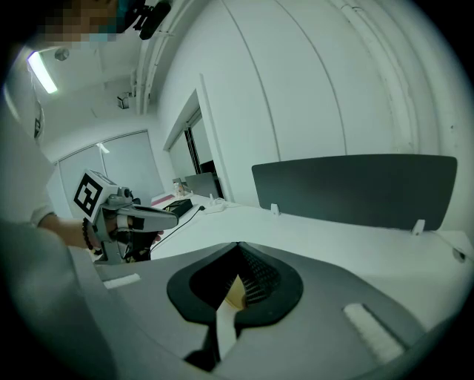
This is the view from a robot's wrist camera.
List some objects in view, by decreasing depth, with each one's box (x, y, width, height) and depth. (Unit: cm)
1. gray desk partition: [185, 173, 33, 25], 105.0 cm
2. black box: [163, 199, 30, 18], 83.8 cm
3. white power strip: [204, 203, 22, 11], 74.5 cm

